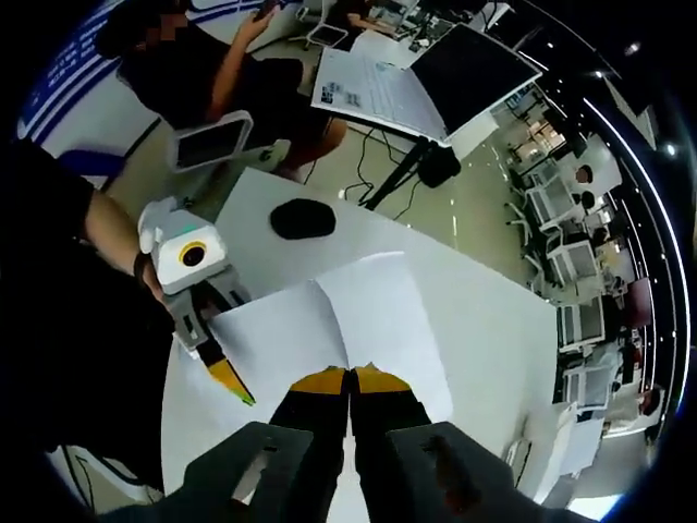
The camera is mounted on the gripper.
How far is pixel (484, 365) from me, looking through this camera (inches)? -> About 16.1 in.
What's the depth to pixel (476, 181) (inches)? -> About 86.5 in.
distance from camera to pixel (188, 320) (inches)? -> About 6.7 in.
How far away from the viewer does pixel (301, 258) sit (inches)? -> About 13.2 in.
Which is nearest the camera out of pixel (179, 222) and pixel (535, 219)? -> Pixel (179, 222).
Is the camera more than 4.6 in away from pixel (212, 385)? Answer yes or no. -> Yes.
